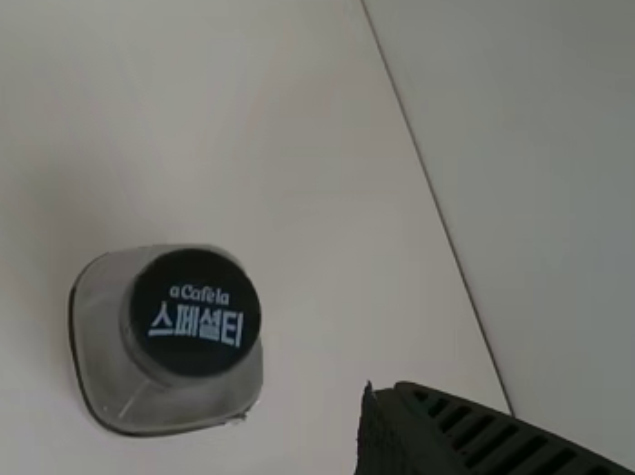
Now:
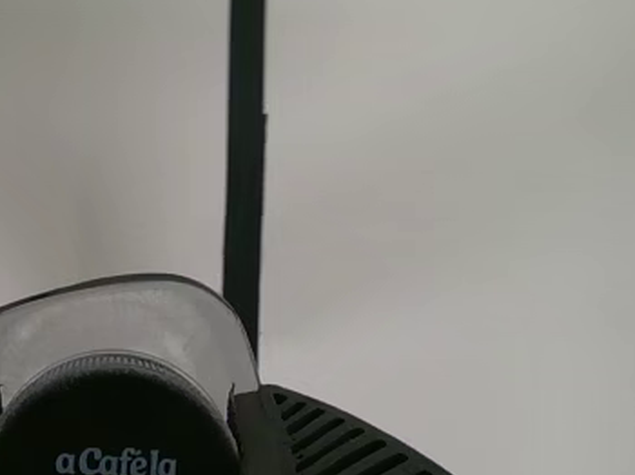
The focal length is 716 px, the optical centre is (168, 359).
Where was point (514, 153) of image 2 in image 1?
[95, 154]
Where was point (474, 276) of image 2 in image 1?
hidden
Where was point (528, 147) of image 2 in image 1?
[107, 145]
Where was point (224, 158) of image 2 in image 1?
out of view
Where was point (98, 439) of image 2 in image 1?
moved
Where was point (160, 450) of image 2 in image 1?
moved
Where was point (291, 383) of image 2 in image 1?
out of view
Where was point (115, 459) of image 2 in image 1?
moved
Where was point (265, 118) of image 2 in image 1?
out of view
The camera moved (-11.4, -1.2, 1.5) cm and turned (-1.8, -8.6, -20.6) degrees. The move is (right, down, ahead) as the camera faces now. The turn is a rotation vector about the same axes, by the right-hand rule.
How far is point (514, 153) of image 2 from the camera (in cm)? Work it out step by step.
Match in image 1: (95, 154)
Lens distortion: small
Without the rotation = (95, 154) rotated by (1.8, 8.6, 20.6) degrees = (282, 136)
Shift in x = 282 - 514 = -232 px
Pixels from centre = 282 - 168 = 114 px
Depth = (focal length · move right - pixels from centre · move ahead) / shift = (716 · (-11.4) - 114 · 1.5) / (-232) = (-8162.4 - 171) / (-232) = -8333.4 / (-232) = 35.9 cm
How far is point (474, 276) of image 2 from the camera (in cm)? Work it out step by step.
Match in image 1: hidden, so can't triangulate
Depth by eye ≈ 35.0 cm
